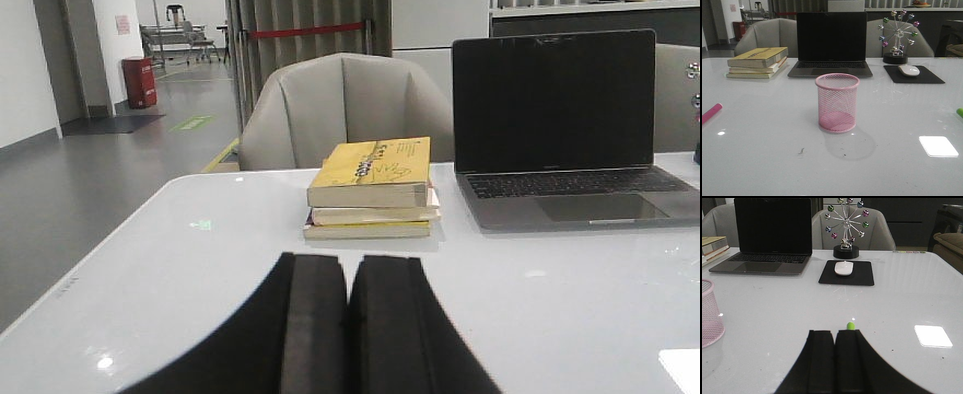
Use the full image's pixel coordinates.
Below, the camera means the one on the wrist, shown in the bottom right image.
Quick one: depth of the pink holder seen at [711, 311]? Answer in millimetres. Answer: 349 millimetres.
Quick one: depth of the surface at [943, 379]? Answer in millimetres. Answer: 297 millimetres.
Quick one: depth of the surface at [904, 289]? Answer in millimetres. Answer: 554 millimetres.
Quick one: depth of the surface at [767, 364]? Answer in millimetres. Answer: 323 millimetres.
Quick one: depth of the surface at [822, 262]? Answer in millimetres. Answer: 756 millimetres.
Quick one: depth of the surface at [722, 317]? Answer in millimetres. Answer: 439 millimetres.
